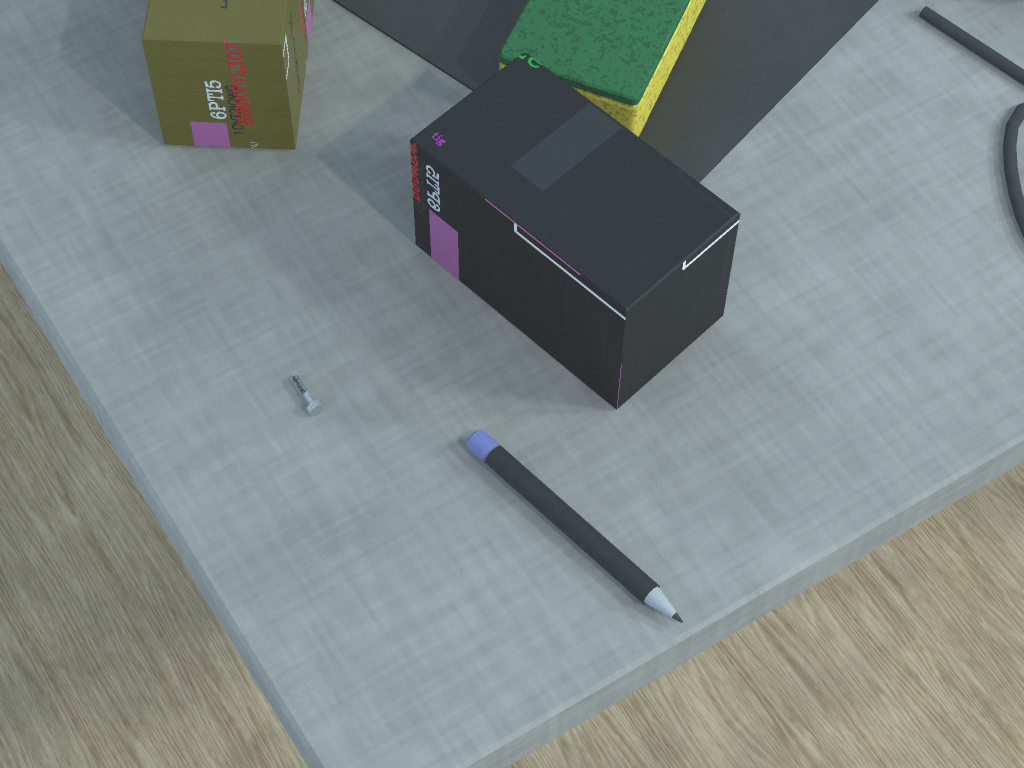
Depth reading at the bolt at 313,404 in cm? Answer in JSON.
=> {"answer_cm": 86.0}
Say which is more distant from the camera: the spot at pixel 572,343 or the spot at pixel 1013,743. Answer in JSON.
=> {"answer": "spot at pixel 1013,743"}
Find the distance between the box at 572,227 and the camera. Answer in cm. Answer in JSON.
=> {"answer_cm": 82.5}
Estimate how far the bolt at 313,404 lies from the box at 572,227 in the physical scene. Answer in cm. Answer in JSON.
=> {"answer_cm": 13.4}
Would you say the pen at 570,523 or the spot at pixel 997,677 is farther from the camera? Answer in JSON.
=> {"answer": "spot at pixel 997,677"}
Is the spot at pixel 487,735 out past 35 centimetres from the camera? Answer in JSON.
=> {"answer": true}
